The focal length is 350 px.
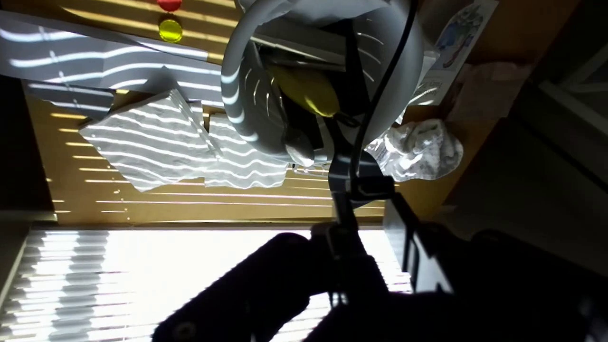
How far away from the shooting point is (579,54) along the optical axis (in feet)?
3.604

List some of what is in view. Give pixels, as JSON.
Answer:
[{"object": "black cable", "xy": [376, 96]}]

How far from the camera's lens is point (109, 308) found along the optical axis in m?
0.609

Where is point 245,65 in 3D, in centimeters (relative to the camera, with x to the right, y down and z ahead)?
(-7.6, -13.4, 43.3)

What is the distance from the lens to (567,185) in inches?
47.25

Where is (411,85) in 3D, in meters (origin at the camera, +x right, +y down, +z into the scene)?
(0.143, -0.120, 0.476)

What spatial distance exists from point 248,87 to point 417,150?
41.3 cm

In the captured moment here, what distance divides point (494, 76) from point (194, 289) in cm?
73.0

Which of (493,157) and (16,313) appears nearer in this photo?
(16,313)

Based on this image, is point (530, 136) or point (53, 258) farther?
point (530, 136)

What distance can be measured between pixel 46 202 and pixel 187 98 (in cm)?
40.3

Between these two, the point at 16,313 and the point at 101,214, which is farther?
the point at 101,214

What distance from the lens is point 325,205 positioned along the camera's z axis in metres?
0.854

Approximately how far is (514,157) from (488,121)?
28.16 inches

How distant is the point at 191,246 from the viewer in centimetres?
75.2

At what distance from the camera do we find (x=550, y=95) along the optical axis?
119.2cm

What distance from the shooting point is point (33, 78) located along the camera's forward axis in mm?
468

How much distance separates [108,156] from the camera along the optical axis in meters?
0.602
